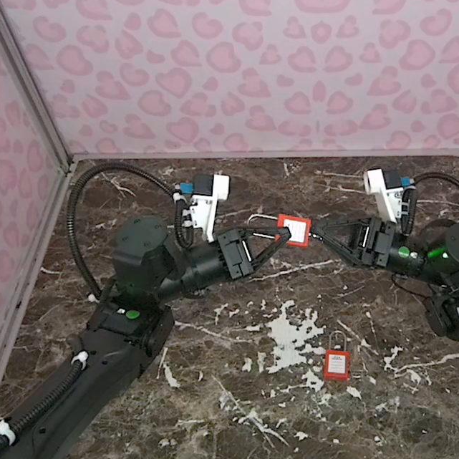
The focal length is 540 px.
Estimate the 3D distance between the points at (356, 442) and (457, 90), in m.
0.728
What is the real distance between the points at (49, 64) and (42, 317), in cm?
50.0
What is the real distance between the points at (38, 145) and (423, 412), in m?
0.952
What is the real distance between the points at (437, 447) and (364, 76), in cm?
70.5
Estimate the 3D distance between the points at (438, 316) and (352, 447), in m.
0.276
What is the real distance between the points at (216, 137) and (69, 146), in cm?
34.5
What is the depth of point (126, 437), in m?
0.843
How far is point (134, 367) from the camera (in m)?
0.585
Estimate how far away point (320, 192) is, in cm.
116.2
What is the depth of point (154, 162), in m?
1.226
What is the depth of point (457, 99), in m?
1.158
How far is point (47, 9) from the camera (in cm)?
98.9
